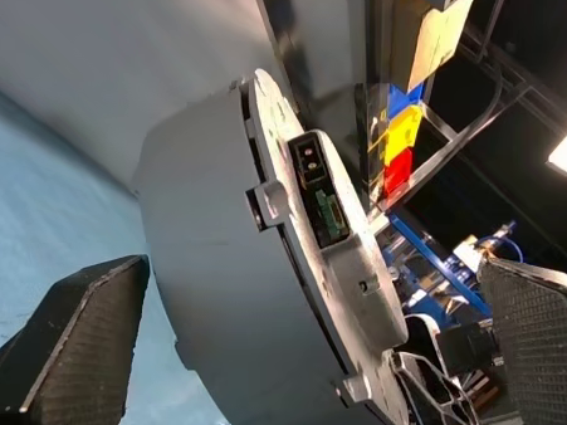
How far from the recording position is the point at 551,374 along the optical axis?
0.080 meters

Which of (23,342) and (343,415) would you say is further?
(343,415)

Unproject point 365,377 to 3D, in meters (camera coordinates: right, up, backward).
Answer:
(0.015, -0.030, -0.091)

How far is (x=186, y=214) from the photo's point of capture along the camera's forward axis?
93mm

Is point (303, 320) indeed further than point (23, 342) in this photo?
Yes

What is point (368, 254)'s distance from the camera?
10.3cm

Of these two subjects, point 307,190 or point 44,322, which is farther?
point 307,190

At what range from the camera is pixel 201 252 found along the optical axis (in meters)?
0.091

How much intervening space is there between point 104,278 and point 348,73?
76.2cm

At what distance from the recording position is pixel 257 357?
90mm

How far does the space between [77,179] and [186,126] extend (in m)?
0.587

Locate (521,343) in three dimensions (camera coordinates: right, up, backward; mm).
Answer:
(43, -24, -90)

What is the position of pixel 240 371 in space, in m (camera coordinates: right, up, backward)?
(-0.008, -0.030, -0.092)

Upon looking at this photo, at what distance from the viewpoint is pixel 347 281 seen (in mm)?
103

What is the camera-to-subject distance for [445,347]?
20.8 centimetres

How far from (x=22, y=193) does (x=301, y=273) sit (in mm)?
438

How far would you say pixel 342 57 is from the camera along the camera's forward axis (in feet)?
2.567

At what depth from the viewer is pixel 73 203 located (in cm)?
55.6

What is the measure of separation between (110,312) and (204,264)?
0.061ft

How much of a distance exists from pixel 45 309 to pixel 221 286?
3.0 cm

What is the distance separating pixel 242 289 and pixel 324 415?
2.9 cm
